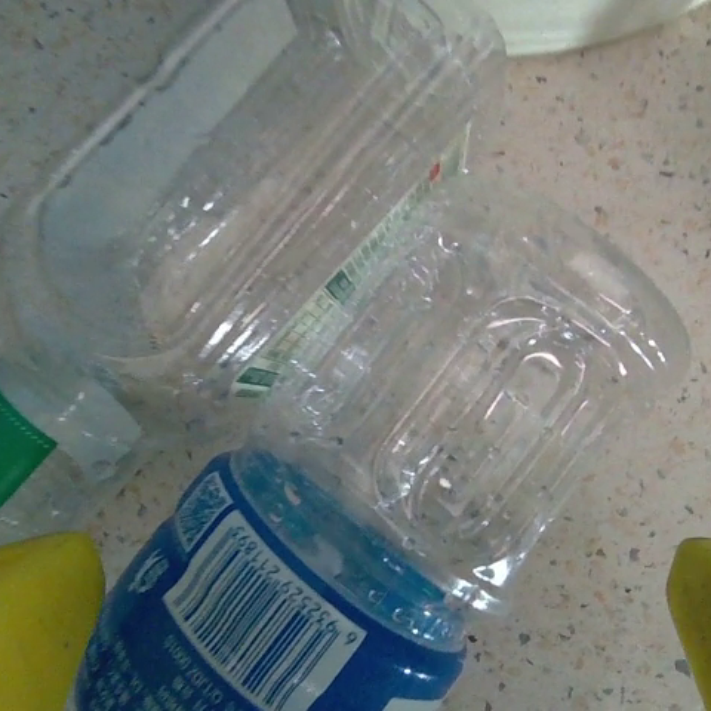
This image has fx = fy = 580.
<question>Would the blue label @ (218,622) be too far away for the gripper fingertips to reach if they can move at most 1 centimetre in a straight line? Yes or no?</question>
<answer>Yes.</answer>
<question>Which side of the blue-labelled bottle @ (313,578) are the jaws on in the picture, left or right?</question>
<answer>right</answer>
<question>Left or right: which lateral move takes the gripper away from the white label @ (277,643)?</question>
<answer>right</answer>
